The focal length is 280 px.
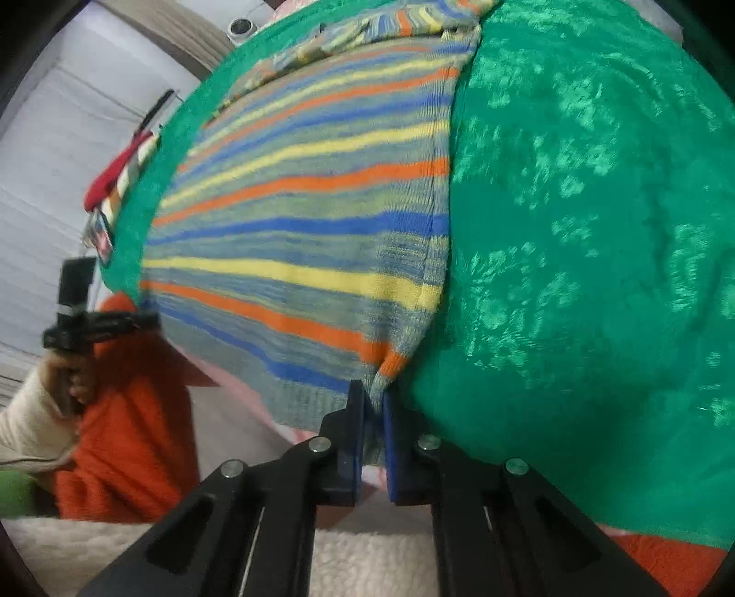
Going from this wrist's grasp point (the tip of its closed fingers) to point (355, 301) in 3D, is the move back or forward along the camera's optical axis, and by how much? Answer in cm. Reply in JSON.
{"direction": "back", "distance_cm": 2.6}

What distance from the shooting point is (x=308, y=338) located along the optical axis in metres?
0.11

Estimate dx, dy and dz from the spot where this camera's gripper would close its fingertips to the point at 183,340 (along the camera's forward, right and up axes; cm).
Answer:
(4.2, -13.5, 1.8)

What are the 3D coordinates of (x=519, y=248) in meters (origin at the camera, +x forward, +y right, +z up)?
(0.083, 0.050, 0.022)

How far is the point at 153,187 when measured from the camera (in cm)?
36.5

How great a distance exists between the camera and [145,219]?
316 millimetres

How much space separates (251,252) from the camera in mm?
135

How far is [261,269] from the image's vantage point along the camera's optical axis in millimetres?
129

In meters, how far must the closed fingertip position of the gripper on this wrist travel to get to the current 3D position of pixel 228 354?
0.08

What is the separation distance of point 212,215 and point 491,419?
20.1 centimetres

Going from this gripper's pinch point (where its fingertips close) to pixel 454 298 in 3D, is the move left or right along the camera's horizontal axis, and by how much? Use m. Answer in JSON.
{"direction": "right", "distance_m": 0.027}

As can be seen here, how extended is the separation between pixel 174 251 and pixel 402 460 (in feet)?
0.78

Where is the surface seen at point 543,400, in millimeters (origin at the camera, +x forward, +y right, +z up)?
(72, 54, -26)

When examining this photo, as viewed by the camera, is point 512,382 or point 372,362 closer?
point 512,382

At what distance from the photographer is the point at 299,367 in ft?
0.38

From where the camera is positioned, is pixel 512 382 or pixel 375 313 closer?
pixel 512 382

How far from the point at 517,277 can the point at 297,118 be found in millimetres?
158

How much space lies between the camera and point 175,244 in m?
0.20

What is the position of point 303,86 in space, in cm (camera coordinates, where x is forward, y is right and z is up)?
(15.7, -5.0, 17.2)

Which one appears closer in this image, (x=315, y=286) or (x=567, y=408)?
(x=567, y=408)

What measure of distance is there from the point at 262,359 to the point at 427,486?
97 mm

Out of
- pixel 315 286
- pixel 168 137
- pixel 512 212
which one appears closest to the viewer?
pixel 512 212

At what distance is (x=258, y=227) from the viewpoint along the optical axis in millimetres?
134

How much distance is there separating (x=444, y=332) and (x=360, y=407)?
38 millimetres

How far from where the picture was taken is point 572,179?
3.05 inches

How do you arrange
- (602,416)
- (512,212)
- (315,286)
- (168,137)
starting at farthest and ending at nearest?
1. (168,137)
2. (315,286)
3. (512,212)
4. (602,416)

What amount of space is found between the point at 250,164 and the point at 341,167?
0.09 meters
